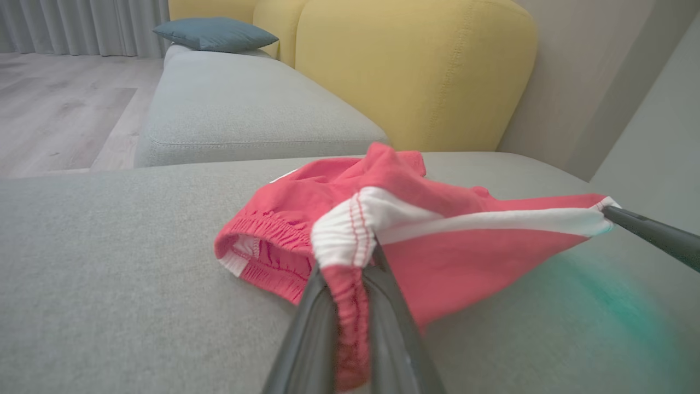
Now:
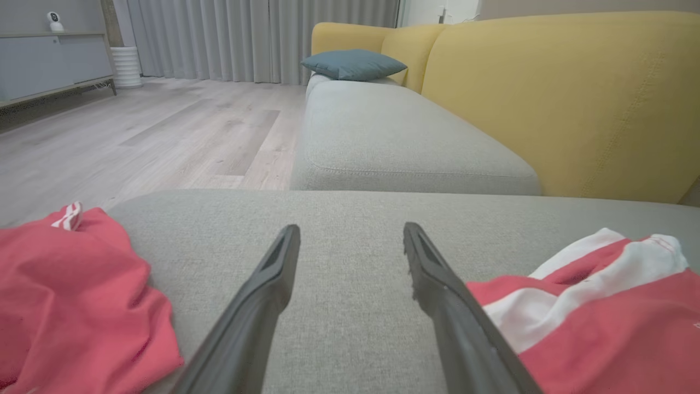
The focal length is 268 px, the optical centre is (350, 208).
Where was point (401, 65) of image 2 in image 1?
[272, 37]
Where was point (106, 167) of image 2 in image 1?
out of view
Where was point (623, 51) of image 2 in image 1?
[439, 23]
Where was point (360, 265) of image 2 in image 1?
[171, 231]
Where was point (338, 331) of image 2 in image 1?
[129, 297]
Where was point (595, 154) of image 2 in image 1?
[427, 115]
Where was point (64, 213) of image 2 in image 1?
out of view
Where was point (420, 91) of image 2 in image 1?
[293, 64]
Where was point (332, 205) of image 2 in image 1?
[156, 178]
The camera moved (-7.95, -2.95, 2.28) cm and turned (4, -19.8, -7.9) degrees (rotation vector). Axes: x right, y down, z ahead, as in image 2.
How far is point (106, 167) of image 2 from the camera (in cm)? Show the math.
Match in image 1: out of view, so can't triangulate
Estimated depth: about 113.8 cm
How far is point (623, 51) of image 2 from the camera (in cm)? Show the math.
Match in image 1: (439, 23)
Lens distortion: too large to triangulate
Estimated depth: about 47.1 cm
